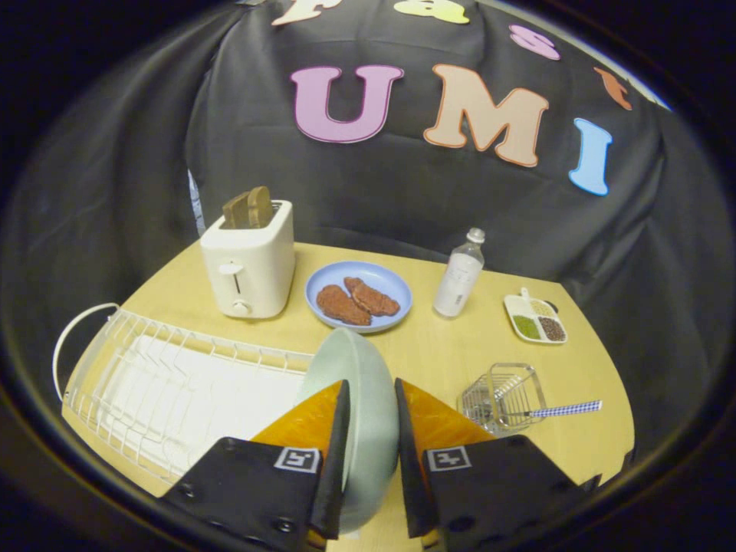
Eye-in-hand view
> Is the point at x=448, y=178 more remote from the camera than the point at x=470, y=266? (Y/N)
Y
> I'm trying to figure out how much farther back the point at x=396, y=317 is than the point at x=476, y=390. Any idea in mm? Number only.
169
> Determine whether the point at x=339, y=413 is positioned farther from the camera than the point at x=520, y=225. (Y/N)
N
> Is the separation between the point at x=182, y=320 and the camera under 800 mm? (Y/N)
Y
